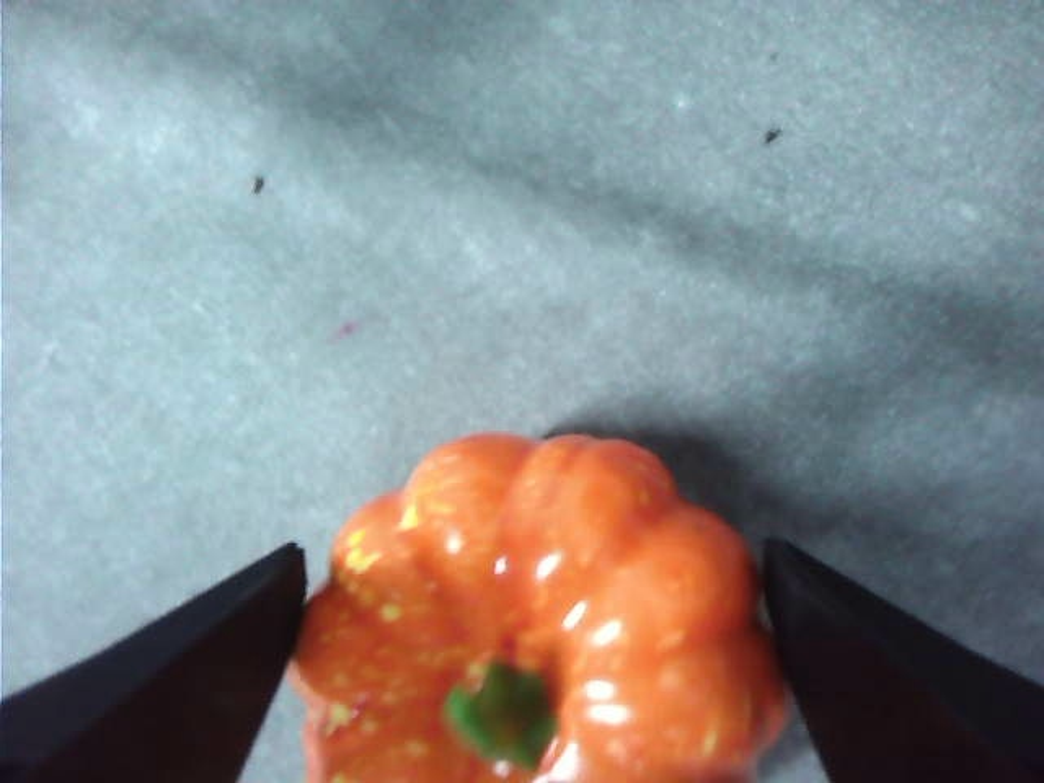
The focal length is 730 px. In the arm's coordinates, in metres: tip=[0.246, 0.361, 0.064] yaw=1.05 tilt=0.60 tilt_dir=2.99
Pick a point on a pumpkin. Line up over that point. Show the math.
Pumpkin: pixel (539, 620)
Going straight down, the gripper lands at: (540, 565)
Gap right in the picture ≈ 0.006 m
Gap up in the picture ≈ -0.006 m
Picture right, in the arm's axes = (cos(yaw), sin(yaw)) = (cos(1.05), sin(1.05)) = (0.498, 0.867)
Picture up, in the arm's axes = (-sin(yaw), cos(yaw)) = (-0.867, 0.498)
Move = gap right * picture right + gap up * picture up = 0.006 * (0.498, 0.867) + (-0.006) * (-0.867, 0.498) = (0.008, 0.002) m
Target = tip + move = (0.246, 0.361) + (0.008, 0.002) = (0.254, 0.363) m
Distance to move = sqrt(0.008^2 + 0.002^2) = 0.008 m
Lined up already (within 0.02 m)? 0.008 < 0.02, so yes
